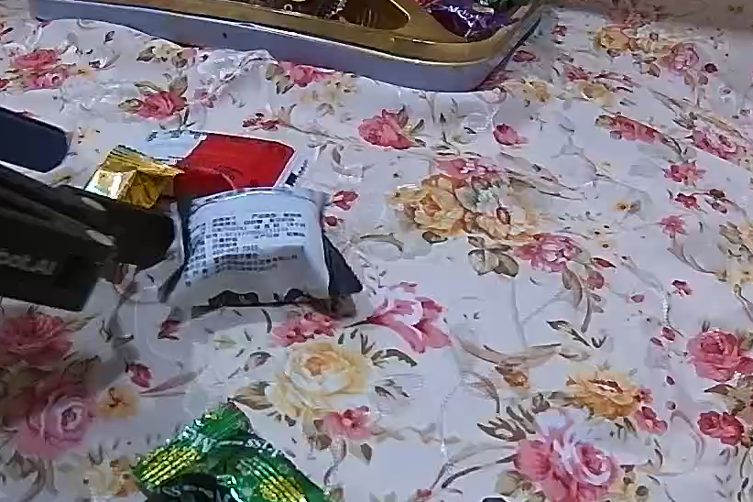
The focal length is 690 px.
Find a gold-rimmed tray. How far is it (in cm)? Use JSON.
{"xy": [280, 40], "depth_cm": 30.7}
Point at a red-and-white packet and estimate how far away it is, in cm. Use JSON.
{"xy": [239, 159], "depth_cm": 25.3}
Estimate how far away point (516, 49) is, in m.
0.364
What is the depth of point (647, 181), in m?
0.280
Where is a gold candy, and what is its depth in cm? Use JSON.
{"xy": [129, 178], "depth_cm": 22.7}
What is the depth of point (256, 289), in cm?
20.7
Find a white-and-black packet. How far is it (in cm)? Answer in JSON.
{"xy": [253, 246], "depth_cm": 19.8}
